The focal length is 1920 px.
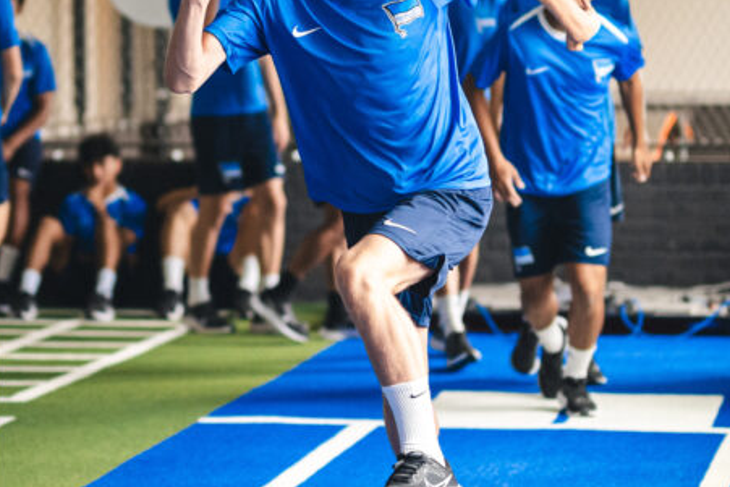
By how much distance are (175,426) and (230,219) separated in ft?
11.4

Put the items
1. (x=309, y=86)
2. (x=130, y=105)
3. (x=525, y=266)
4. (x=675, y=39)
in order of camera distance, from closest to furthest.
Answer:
(x=309, y=86)
(x=525, y=266)
(x=130, y=105)
(x=675, y=39)

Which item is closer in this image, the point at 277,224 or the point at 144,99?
the point at 277,224

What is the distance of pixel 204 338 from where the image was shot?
9.15 meters

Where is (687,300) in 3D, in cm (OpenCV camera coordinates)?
(158, 28, 947)

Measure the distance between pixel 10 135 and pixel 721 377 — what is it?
376 centimetres

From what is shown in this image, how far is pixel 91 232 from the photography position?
10298 mm

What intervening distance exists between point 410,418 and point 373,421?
233cm

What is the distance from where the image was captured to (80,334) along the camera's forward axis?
371 inches

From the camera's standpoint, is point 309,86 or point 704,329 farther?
point 704,329

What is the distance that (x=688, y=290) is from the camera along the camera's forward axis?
32.4 feet

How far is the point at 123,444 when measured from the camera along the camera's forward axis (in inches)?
255

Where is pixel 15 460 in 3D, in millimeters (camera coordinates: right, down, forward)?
(-1120, 694, 6165)

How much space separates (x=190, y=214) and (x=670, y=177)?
2.59 meters

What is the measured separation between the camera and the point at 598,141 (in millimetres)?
6718

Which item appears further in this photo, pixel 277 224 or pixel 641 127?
pixel 277 224

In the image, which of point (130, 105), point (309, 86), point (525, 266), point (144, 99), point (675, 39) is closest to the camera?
point (309, 86)

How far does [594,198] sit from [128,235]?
4100mm

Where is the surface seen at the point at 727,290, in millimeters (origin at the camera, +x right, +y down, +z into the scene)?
(1840, 238, 9795)

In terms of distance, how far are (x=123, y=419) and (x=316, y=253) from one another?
7.51 feet

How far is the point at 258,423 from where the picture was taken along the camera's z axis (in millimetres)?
6813

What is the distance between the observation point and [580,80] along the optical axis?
6693 millimetres

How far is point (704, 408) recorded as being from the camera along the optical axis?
7.04 metres
